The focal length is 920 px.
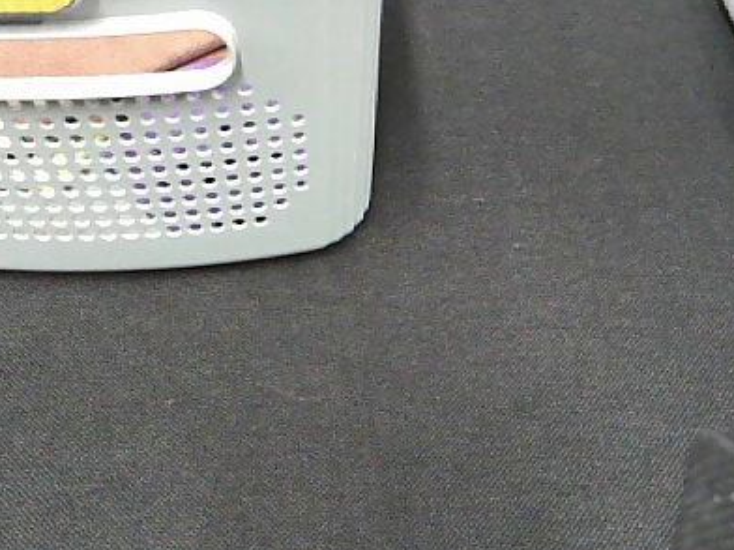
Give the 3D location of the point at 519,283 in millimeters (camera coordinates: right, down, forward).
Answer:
(72, 4, 440)

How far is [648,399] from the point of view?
40.4 centimetres

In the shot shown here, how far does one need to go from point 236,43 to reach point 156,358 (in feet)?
0.51

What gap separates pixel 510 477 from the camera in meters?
0.38

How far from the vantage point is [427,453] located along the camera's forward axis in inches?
15.19

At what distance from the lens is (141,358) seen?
415 millimetres

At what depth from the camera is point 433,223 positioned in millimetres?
463

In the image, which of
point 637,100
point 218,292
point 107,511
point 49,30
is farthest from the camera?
point 637,100

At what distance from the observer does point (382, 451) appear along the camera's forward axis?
1.266ft

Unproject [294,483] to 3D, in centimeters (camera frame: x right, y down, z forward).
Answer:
(-2.9, 8.5, 37.7)

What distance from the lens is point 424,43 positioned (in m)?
0.55

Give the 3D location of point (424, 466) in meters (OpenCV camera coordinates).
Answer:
(0.023, 0.079, 0.382)

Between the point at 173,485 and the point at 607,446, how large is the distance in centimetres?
17.9

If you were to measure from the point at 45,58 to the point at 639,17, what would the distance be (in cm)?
37.0

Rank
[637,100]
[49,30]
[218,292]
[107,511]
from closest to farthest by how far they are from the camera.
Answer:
[49,30], [107,511], [218,292], [637,100]

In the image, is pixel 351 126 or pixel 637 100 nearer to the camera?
pixel 351 126

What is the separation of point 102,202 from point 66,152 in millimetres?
33

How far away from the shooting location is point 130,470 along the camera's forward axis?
380 mm

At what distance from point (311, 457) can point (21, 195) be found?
168 mm

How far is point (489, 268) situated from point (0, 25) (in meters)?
0.24

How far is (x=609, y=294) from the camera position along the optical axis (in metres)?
0.44

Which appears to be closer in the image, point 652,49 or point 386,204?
point 386,204

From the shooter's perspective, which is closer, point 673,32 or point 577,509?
point 577,509
